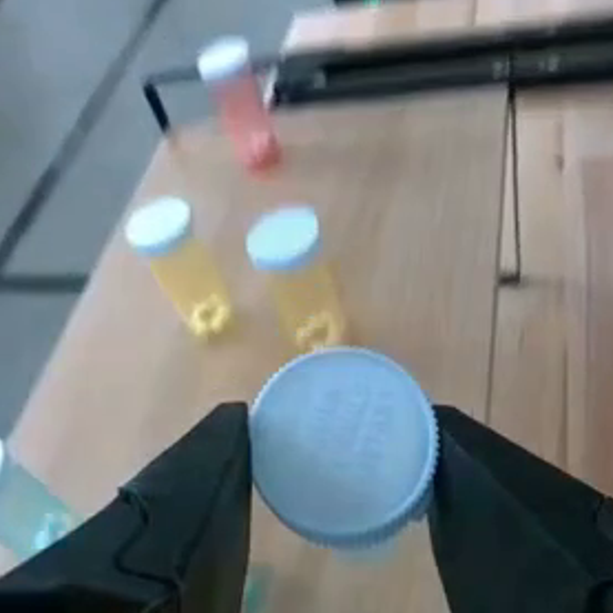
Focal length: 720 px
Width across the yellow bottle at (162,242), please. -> 22 millimeters
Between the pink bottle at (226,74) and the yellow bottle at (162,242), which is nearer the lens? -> the yellow bottle
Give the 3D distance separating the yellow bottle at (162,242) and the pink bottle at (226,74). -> 115 millimeters
